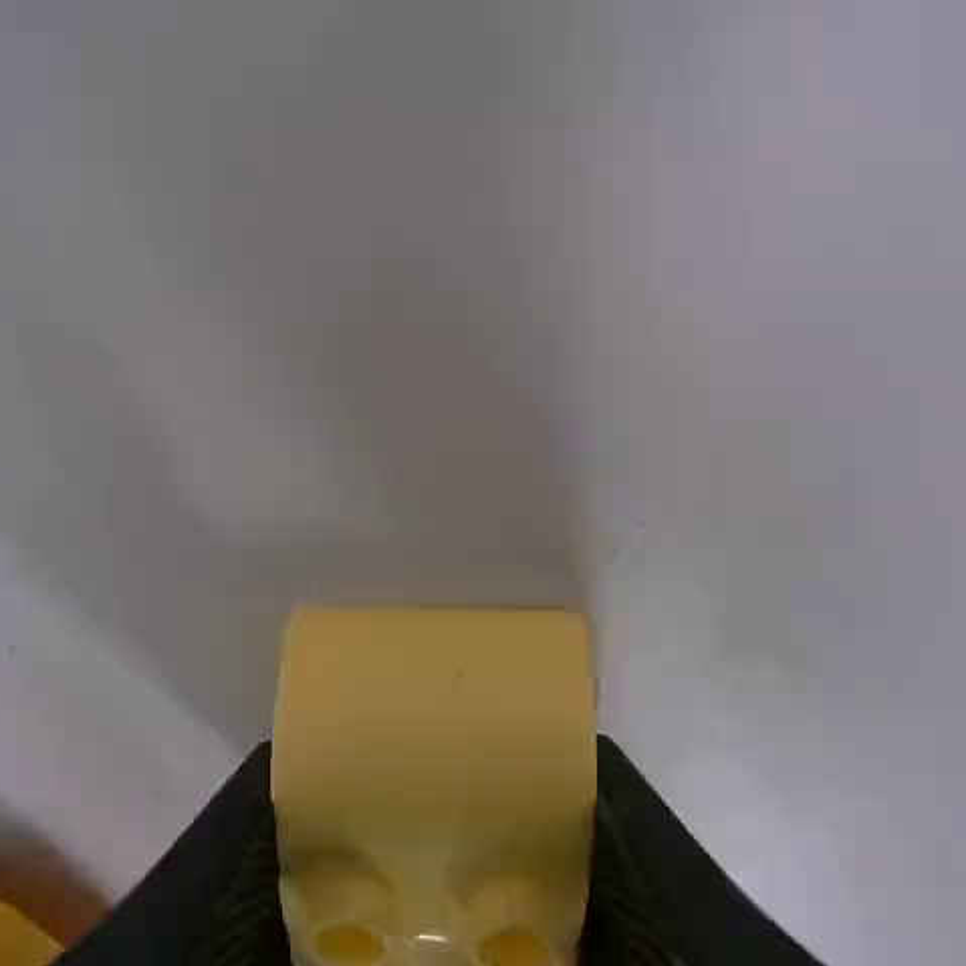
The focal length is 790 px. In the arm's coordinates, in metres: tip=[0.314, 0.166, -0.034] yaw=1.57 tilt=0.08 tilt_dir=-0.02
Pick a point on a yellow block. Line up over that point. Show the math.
Yellow block: pixel (432, 785)
Where the gripper would land: (443, 783)
Gap right in the picture ≈ -0.001 m
Gap up in the picture ≈ 0.017 m
Picture right, in the arm's axes = (cos(yaw), sin(yaw)) = (cos(1.57), sin(1.57)) = (0.001, 1.000)
Picture up, in the arm's axes = (-sin(yaw), cos(yaw)) = (-1.000, 0.001)
Move = gap right · picture right + gap up · picture up = -0.001 · (0.001, 1.000) + 0.017 · (-1.000, 0.001) = (-0.017, -0.001) m
New position = tip + move = (0.314, 0.166) + (-0.017, -0.001) = (0.297, 0.165) m
Distance to move = √((-0.017)² + (-0.001)²) = 0.017 m
Already lined up (within 0.02 m)? 0.017 < 0.02, so yes
